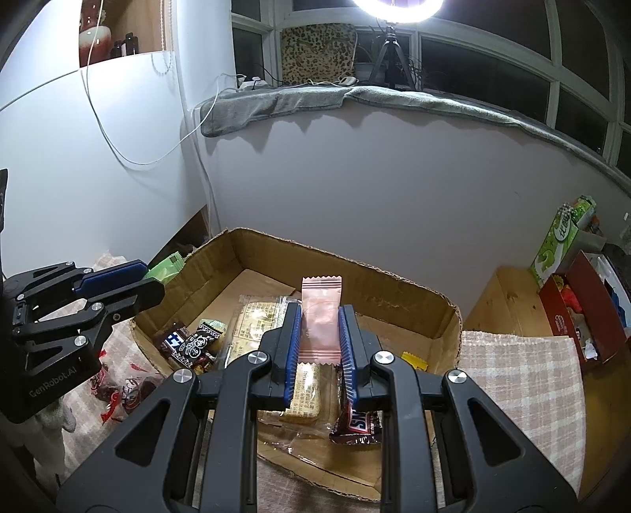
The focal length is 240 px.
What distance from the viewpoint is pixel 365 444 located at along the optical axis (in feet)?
0.469

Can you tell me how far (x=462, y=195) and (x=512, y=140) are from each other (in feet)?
0.679

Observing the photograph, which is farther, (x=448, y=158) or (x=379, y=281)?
(x=448, y=158)

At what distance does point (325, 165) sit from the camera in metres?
0.576

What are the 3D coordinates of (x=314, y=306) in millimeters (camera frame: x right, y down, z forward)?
(-1, 30, 128)

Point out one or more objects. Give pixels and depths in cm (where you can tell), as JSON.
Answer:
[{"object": "red box", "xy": [572, 312]}, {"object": "pink snack packet", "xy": [320, 312], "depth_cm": 12.5}, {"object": "green carton", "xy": [560, 241]}, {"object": "checked cloth", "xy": [525, 379]}]

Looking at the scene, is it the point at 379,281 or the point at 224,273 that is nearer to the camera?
the point at 379,281

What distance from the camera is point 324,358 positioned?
114mm

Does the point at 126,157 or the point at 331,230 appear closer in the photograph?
the point at 126,157

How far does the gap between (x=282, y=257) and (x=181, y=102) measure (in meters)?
0.607

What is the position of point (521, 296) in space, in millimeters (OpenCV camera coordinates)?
(606, 138, 521)

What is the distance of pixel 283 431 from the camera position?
0.153 meters

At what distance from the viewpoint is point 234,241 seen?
0.280m

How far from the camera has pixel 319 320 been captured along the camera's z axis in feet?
0.402

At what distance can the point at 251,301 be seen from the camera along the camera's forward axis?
22.3 cm

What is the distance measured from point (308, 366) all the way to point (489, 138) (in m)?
0.590

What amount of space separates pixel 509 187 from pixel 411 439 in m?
0.669

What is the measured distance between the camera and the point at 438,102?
1.345 feet
